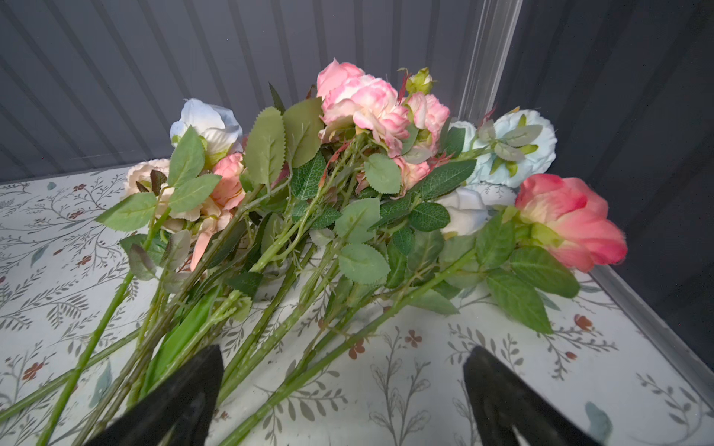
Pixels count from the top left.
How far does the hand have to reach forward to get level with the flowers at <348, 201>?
Ignoring sideways offset, the flowers at <348, 201> is ahead of the fingertips along the tool axis by 14.9 centimetres.

